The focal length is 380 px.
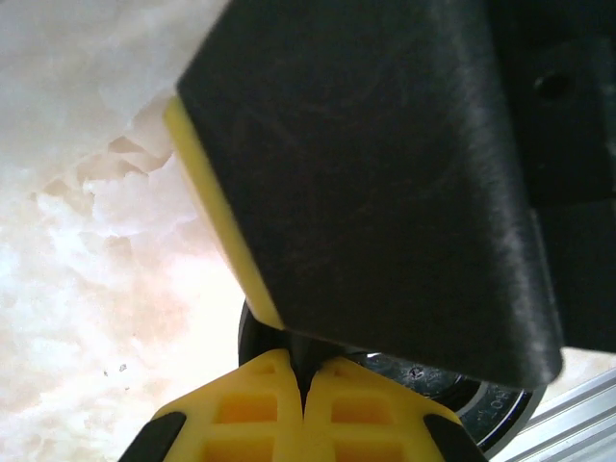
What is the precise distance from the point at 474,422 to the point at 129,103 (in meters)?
0.18

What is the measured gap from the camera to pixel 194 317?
20.7cm

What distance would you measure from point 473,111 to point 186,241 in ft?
0.58

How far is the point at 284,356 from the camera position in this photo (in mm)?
87

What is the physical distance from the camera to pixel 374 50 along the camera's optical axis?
0.04 meters

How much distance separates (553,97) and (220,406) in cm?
6.8

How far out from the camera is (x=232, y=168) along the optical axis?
0.160 ft

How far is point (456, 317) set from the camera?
0.142 feet

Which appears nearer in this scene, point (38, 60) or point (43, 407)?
point (38, 60)

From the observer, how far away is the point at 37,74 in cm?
15.9

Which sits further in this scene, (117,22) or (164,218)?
(164,218)

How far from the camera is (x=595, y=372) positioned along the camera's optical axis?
0.28 m

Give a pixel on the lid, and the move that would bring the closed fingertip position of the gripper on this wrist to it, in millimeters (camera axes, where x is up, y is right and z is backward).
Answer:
(433, 385), offset (-8, 36, -11)

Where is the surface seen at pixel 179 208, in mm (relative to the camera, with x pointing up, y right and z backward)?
(13, -60, -187)

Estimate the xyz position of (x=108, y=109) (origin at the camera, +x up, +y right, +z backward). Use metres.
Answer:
(0.056, -0.087, -0.168)

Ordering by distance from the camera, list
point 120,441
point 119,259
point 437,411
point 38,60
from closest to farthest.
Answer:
point 437,411
point 38,60
point 119,259
point 120,441

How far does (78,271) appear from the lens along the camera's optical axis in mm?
188

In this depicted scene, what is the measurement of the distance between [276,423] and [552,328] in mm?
43
